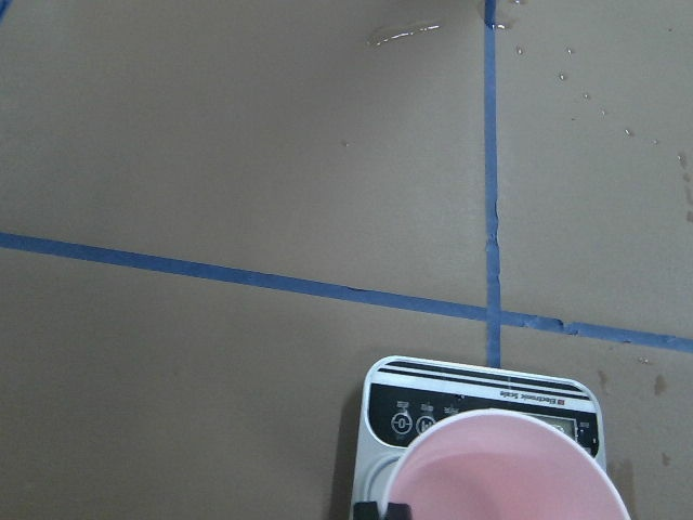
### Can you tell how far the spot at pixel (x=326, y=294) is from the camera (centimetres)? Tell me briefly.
The range from the camera to the spot at pixel (x=326, y=294) is 34 cm.

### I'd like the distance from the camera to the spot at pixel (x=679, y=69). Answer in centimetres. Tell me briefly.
The camera is separated from the spot at pixel (x=679, y=69) by 47 cm.

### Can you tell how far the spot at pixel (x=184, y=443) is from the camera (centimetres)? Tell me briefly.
The spot at pixel (x=184, y=443) lies at roughly 29 cm from the camera.

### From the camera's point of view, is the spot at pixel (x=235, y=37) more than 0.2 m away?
yep

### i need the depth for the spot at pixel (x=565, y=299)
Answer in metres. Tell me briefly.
From the viewpoint of this photo, the spot at pixel (x=565, y=299) is 0.36 m away.

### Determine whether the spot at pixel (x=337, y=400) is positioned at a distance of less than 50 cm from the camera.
yep

